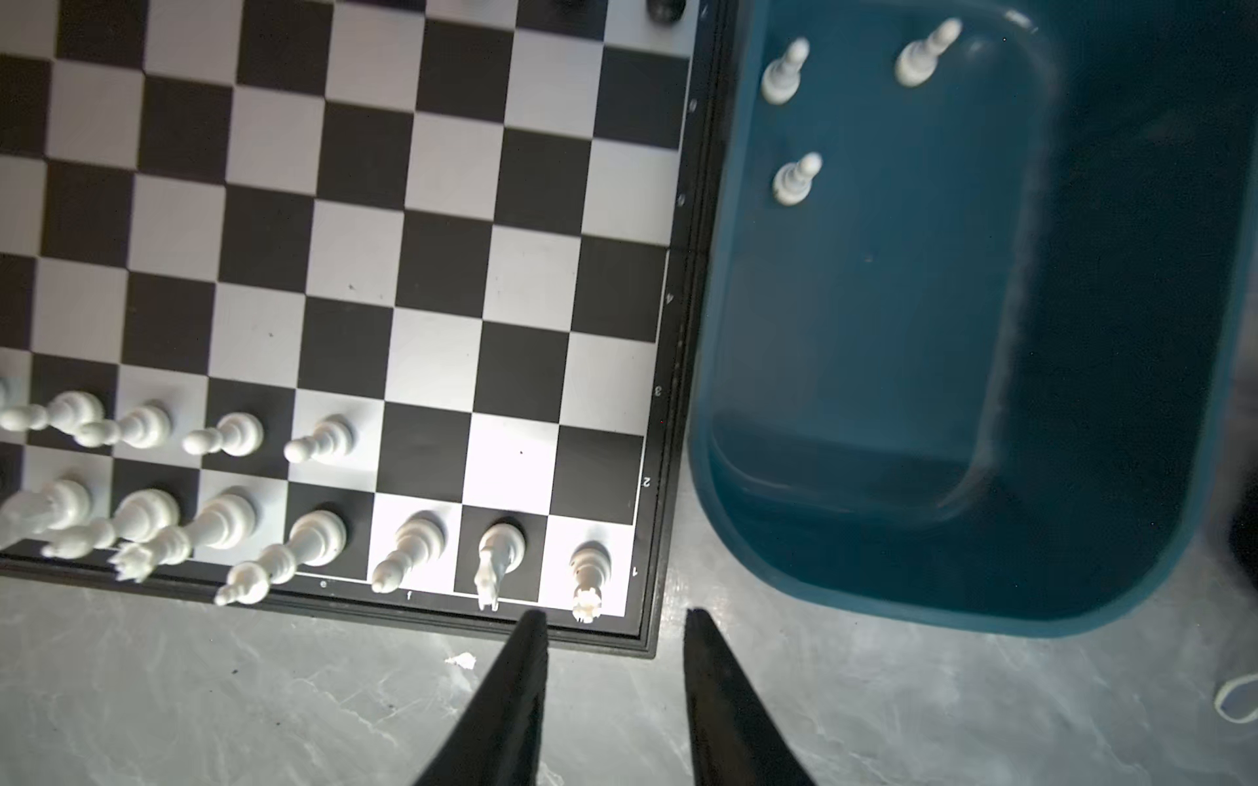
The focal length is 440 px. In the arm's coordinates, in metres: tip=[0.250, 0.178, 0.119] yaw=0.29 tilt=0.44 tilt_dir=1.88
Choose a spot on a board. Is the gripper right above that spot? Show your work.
Board: pixel (338, 208)
Spot straight below the gripper: (612, 505)
Gap right in the image ≈ -0.109 m
Gap up in the image ≈ 0.113 m
Image right, in the arm's axes = (cos(yaw), sin(yaw)) = (cos(0.29), sin(0.29)) = (0.958, 0.286)
Image up, in the arm's axes = (-sin(yaw), cos(yaw)) = (-0.286, 0.958)
Move = gap right × image right + gap up × image up = -0.109 × (0.958, 0.286) + 0.113 × (-0.286, 0.958) = (-0.137, 0.077) m
Target = tip + move = (0.250, 0.178) + (-0.137, 0.077) = (0.113, 0.255) m
Distance to move = √((-0.137)² + 0.077²) = 0.157 m
Lined up (within 0.02 m)? 0.157 ≥ 0.02, so no
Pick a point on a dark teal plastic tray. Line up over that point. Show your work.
Dark teal plastic tray: pixel (967, 334)
Spot straight below the gripper: (612, 505)
Gap right in the image ≈ 0.161 m
Gap up in the image ≈ 0.066 m
Image right, in the arm's axes = (cos(yaw), sin(yaw)) = (cos(0.29), sin(0.29)) = (0.958, 0.286)
Image up, in the arm's axes = (-sin(yaw), cos(yaw)) = (-0.286, 0.958)
Move = gap right × image right + gap up × image up = 0.161 × (0.958, 0.286) + 0.066 × (-0.286, 0.958) = (0.135, 0.109) m
Target = tip + move = (0.250, 0.178) + (0.135, 0.109) = (0.385, 0.287) m
Distance to move = √(0.135² + 0.109²) = 0.174 m
Lined up before moving (within 0.02 m)? 0.174 ≥ 0.02, so no
